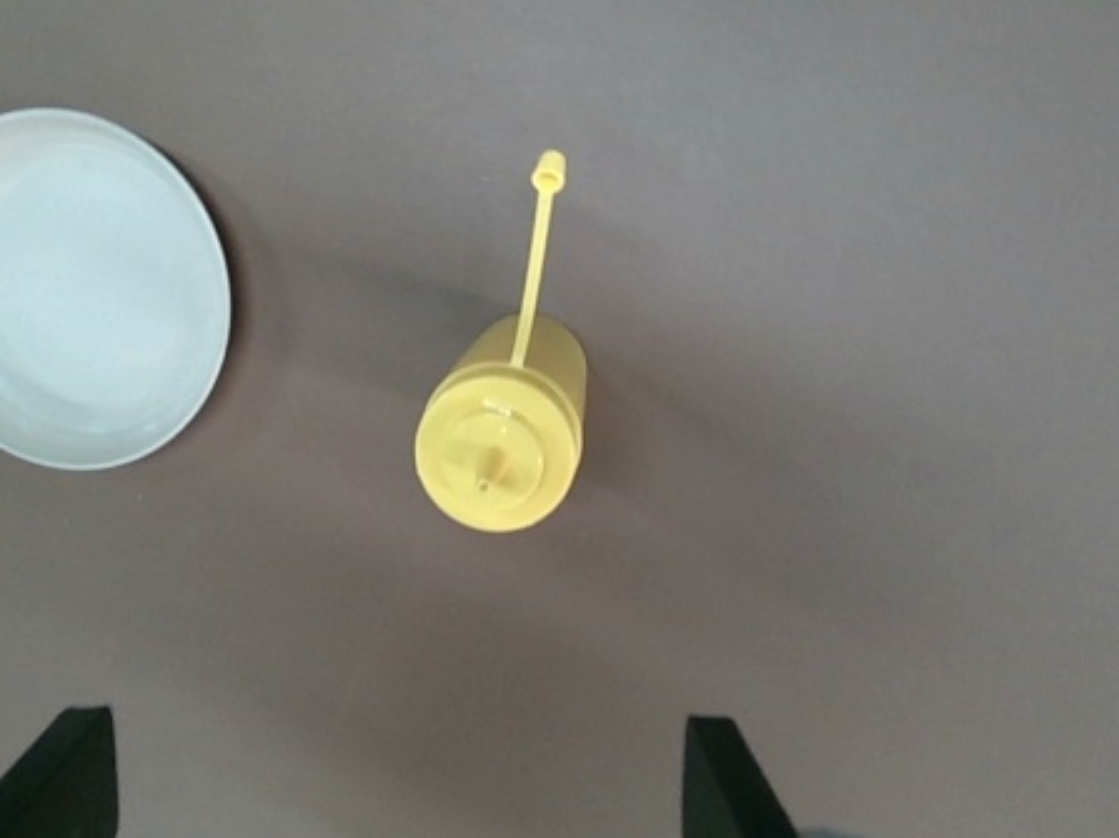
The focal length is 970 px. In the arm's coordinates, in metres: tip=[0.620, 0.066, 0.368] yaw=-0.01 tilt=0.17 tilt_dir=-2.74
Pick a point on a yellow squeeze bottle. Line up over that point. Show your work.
Yellow squeeze bottle: at (501, 421)
Where the gripper would land: (518, 455)
Offset right in the image ≈ -0.006 m
Offset up in the image ≈ 0.013 m
Image right, in the arm's axes = (cos(yaw), sin(yaw)) = (cos(-0.01), sin(-0.01)) = (1.000, -0.010)
Image up, in the arm's axes = (-sin(yaw), cos(yaw)) = (0.010, 1.000)
Move = offset right × image right + offset up × image up = -0.006 × (1.000, -0.010) + 0.013 × (0.010, 1.000) = (-0.006, 0.013) m
Goal = tip + move = (0.620, 0.066) + (-0.006, 0.013) = (0.614, 0.079) m
Length of the move = √((-0.006)² + 0.013²) = 0.014 m
Lined up before moving (within 0.02 m)? 0.014 < 0.02, so yes
